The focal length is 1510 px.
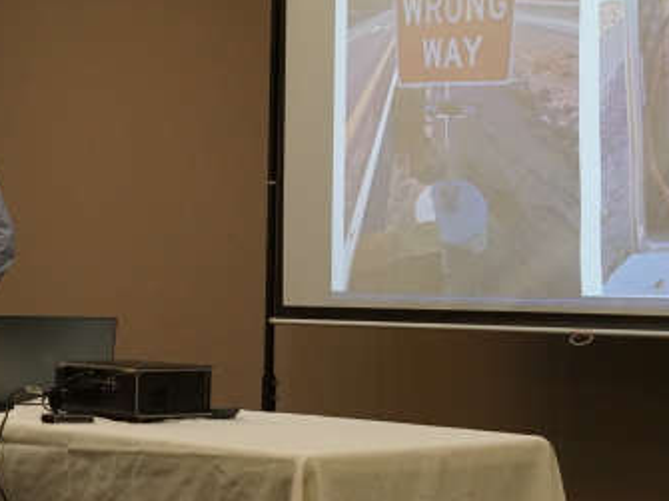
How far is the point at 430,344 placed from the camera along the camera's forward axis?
4790mm

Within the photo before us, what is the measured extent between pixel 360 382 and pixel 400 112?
114cm

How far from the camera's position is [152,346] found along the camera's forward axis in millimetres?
5619

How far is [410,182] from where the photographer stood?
4171 millimetres

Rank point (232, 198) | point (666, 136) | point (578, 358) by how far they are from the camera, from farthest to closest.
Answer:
point (232, 198)
point (578, 358)
point (666, 136)

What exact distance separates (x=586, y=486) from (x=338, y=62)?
1.42 metres

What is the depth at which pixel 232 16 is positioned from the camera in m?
5.35

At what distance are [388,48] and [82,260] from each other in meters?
2.09

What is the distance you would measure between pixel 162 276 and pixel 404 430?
3111mm

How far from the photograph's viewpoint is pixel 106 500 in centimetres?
237

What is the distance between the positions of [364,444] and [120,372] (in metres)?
0.47

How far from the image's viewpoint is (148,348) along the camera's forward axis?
563 cm

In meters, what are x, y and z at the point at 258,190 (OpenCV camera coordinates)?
(-0.26, -0.21, 5.26)

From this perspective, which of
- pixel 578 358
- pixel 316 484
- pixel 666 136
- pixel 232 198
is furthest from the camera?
pixel 232 198

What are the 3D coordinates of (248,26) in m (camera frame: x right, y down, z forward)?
(-0.30, -0.79, 5.30)

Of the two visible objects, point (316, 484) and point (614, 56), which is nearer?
point (316, 484)

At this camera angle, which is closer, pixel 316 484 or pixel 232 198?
pixel 316 484

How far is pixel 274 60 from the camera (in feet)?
14.6

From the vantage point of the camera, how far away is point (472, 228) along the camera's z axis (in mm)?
4076

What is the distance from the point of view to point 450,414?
4731mm

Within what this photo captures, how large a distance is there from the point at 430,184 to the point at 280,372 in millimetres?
1256

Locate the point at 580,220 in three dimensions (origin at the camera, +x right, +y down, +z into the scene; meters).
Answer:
(0.62, -0.08, 3.86)

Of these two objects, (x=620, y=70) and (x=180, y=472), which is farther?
(x=620, y=70)
